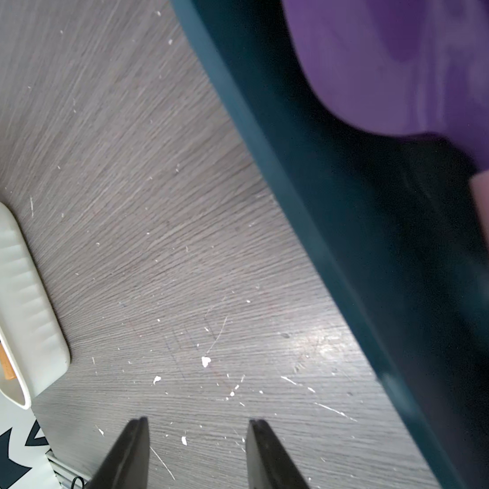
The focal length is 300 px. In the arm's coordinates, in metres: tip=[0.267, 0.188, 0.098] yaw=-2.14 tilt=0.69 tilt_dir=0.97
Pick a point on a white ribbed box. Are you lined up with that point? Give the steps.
White ribbed box: at (13, 282)
Going straight down, the gripper lands at: (312, 309)
Gap right in the image ≈ -0.299 m
Gap up in the image ≈ -0.070 m (measured parallel to the ground, though from here the point appears above the landing spot)
Image right, in the arm's axes = (cos(yaw), sin(yaw)) = (cos(-2.14), sin(-2.14)) = (-0.539, -0.842)
Image up, in the arm's axes = (-sin(yaw), cos(yaw)) = (0.842, -0.539)
Move = gap right × image right + gap up × image up = -0.299 × (-0.539, -0.842) + (-0.070) × (0.842, -0.539) = (0.102, 0.289) m
New position = tip + move = (0.267, 0.188) + (0.102, 0.289) = (0.369, 0.477) m
Distance to move = √(0.102² + 0.289²) = 0.306 m
Lined up (within 0.02 m)? 0.306 ≥ 0.02, so no
